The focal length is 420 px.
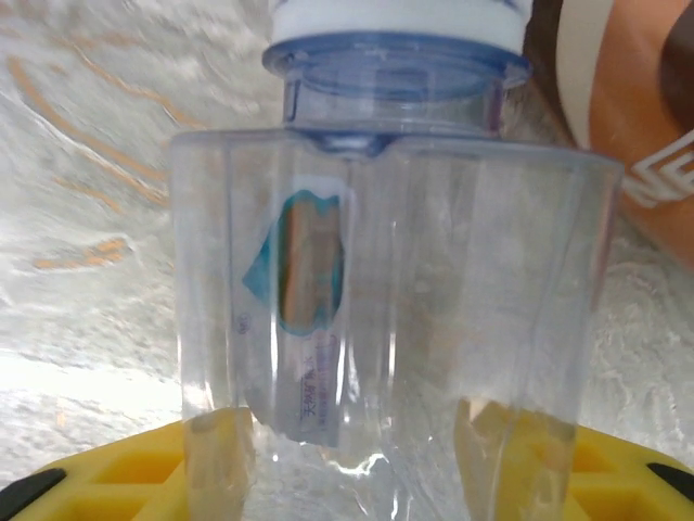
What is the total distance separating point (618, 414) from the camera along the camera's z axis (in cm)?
13.6

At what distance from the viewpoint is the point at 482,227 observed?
11.5 cm

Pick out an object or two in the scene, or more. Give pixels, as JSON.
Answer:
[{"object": "clear bottle", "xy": [392, 281]}]

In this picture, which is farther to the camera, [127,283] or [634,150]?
[127,283]

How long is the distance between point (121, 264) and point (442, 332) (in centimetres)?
8.9

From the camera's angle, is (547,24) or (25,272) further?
(25,272)

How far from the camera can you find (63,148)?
10.6cm

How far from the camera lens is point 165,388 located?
11.7cm

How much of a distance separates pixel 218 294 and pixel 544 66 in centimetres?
9.7

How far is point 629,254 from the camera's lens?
0.129 meters

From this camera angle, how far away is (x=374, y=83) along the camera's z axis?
3.06 inches

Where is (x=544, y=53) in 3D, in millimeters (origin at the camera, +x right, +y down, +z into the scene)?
(43, -45, 92)

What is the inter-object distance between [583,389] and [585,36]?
10.3cm

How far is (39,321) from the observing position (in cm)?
11.1

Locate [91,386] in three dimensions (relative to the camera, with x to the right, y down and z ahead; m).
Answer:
(-0.070, 0.035, 0.115)

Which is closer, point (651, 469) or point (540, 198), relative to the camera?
point (651, 469)

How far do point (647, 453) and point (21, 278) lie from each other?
0.141m

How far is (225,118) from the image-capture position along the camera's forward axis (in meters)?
0.110
